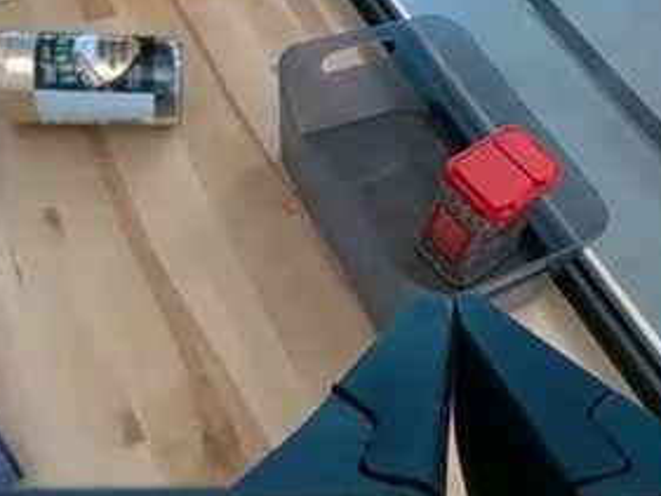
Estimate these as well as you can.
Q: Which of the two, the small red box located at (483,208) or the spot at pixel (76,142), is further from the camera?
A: spot at pixel (76,142)
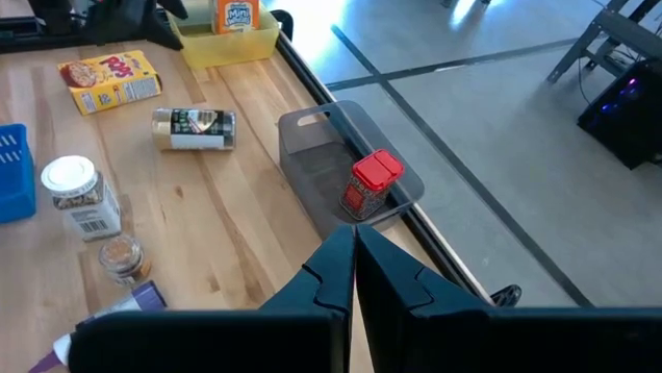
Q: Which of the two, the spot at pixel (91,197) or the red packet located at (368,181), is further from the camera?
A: red packet located at (368,181)
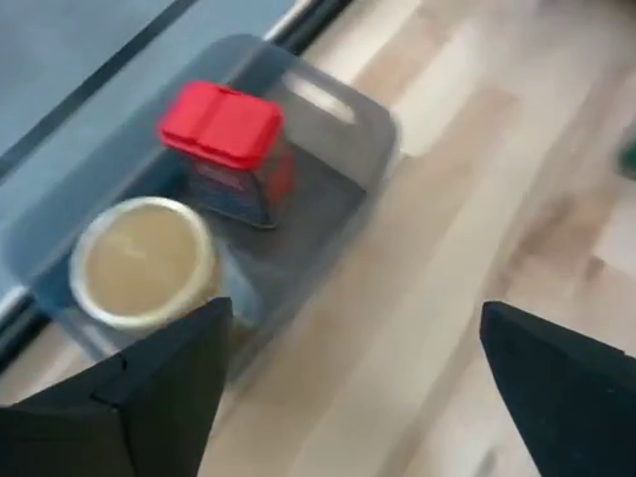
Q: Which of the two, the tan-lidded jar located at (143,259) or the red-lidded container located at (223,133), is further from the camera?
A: red-lidded container
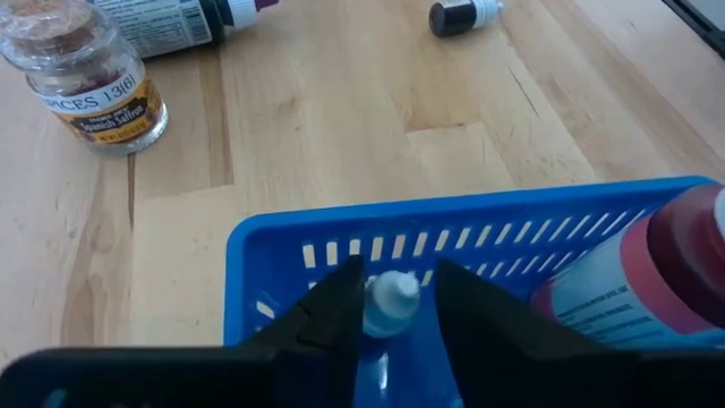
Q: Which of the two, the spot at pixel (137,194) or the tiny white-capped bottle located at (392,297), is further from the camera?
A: spot at pixel (137,194)
